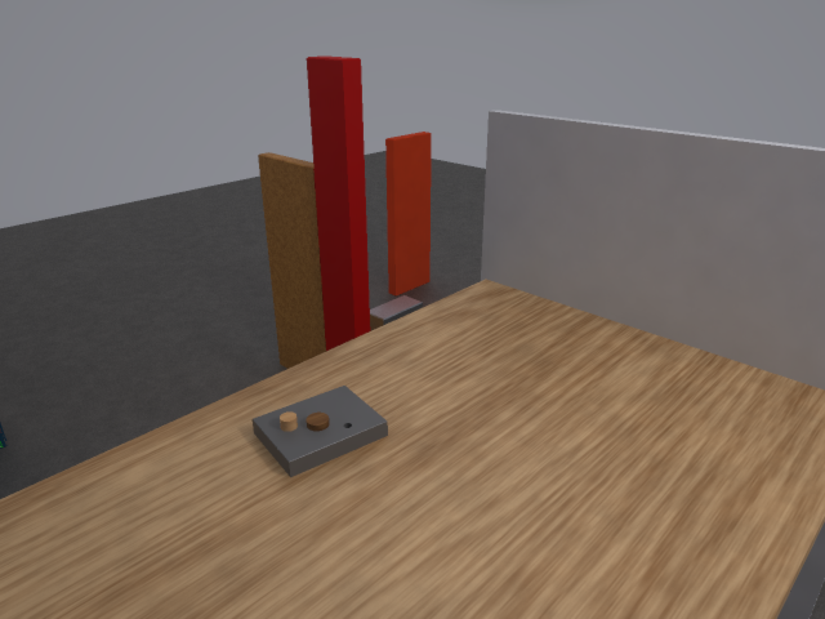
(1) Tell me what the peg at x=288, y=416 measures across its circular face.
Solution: around 0.019 meters
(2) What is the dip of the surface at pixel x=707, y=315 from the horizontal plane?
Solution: around 90 degrees
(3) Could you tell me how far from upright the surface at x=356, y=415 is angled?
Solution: around 90 degrees
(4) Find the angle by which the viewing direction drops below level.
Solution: around 25 degrees
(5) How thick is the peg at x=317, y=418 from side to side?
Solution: around 0.026 meters
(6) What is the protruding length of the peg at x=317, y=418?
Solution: around 0.008 meters
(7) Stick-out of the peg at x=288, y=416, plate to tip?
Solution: around 0.014 meters
